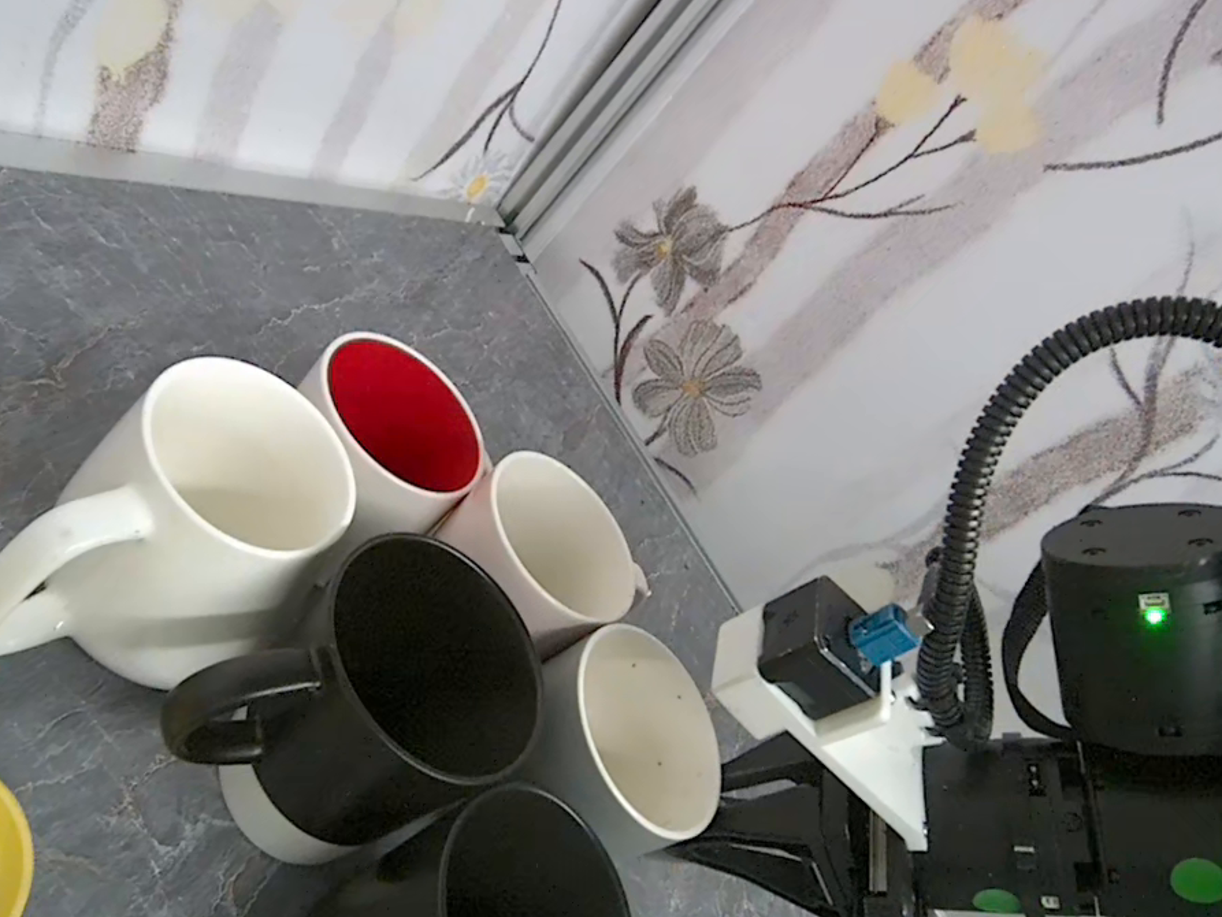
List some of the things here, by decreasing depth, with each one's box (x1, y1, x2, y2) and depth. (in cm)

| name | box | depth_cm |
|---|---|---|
| white mug | [298, 333, 487, 547] | 43.6 |
| white mug | [435, 452, 649, 657] | 41.4 |
| black mug | [161, 534, 541, 864] | 36.6 |

